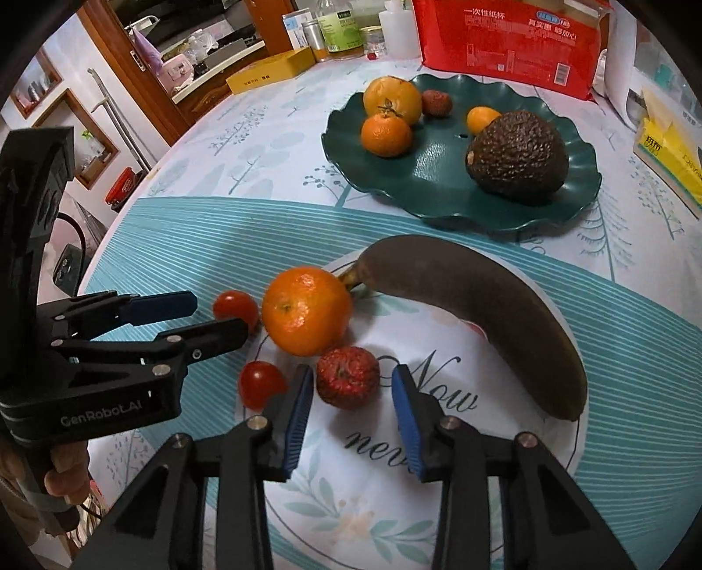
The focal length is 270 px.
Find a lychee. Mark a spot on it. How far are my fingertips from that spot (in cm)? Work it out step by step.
Where the fingertips would meet: pixel (354, 375), depth ≈ 12.9 cm
Lychee: pixel (348, 377), depth ≈ 11.2 cm
Forward = object depth - fingertip depth = 11.2 - 12.9 = -1.7 cm
Right of the fingertips ≈ -0.3 cm
Down from the fingertips ≈ -0.4 cm
Total distance = √(forward² + right² + down²) = √((-1.7)² + (-0.3)² + (-0.4)²) = 1.8 cm
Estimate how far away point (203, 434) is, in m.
0.141
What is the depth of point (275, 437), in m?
0.074
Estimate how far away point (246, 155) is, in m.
0.261
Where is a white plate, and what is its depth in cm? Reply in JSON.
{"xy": [413, 504], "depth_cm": 10.3}
